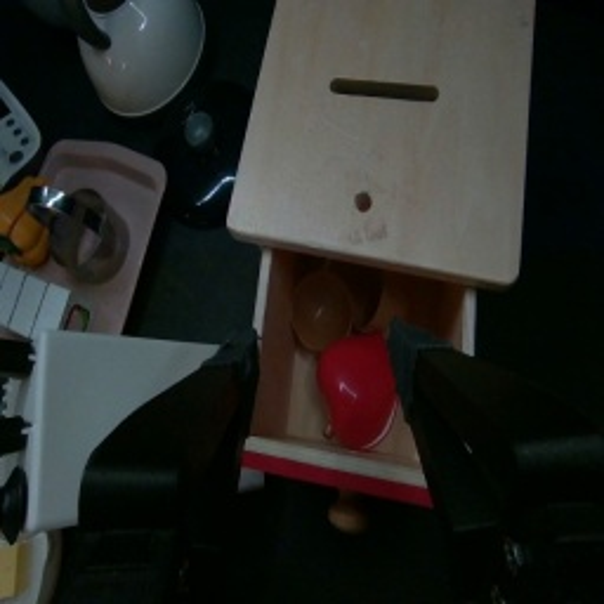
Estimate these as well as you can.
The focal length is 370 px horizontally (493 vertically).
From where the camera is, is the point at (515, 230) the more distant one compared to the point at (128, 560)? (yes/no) yes
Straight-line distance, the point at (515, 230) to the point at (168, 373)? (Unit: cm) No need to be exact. 21 cm
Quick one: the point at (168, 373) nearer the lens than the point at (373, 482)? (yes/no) no
